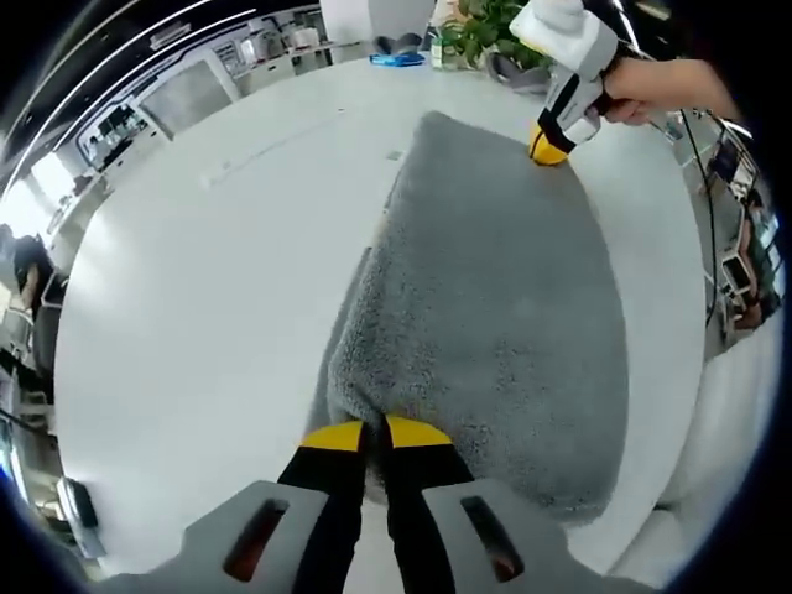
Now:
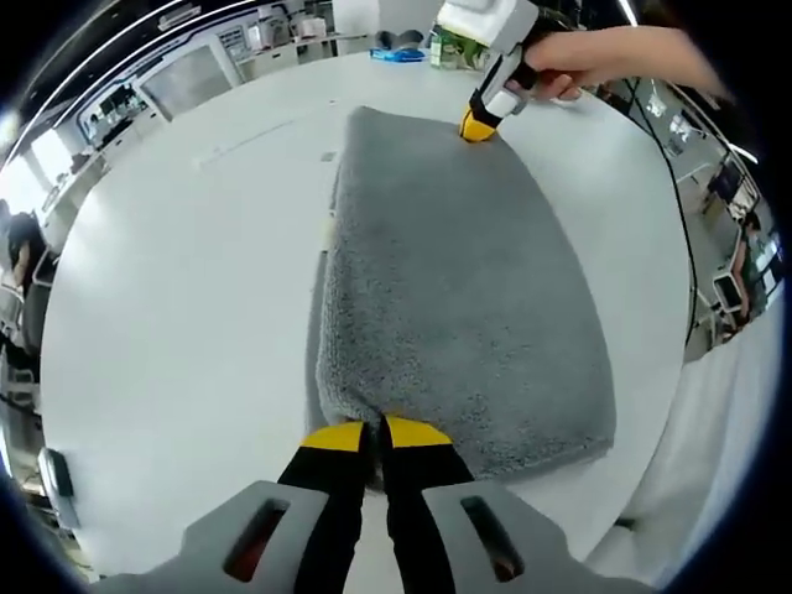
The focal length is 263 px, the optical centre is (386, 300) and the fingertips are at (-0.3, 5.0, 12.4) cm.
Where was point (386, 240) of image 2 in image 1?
[432, 248]
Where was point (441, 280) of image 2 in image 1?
[478, 298]
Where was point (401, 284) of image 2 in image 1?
[436, 293]
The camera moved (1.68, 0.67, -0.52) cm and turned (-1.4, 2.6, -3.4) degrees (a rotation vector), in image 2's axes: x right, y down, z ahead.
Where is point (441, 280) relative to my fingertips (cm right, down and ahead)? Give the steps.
Same point in image 1: (478, 298)
Lens distortion: too large to triangulate
Estimated depth ≈ 14.9 cm
Right of the camera = (x − centre x) × depth / focal length = (441 − 386) × 14.9 / 263 = 3.1 cm
Down from the camera = (y − centre y) × depth / focal length = (280 − 300) × 14.9 / 263 = -1.1 cm
From the fingertips = (right, down, depth) − fingertips = (3.1, -1.1, 14.9) − (-0.3, 5.0, 12.4) = (3.4, -6.1, 2.5) cm
Between the fingers? no
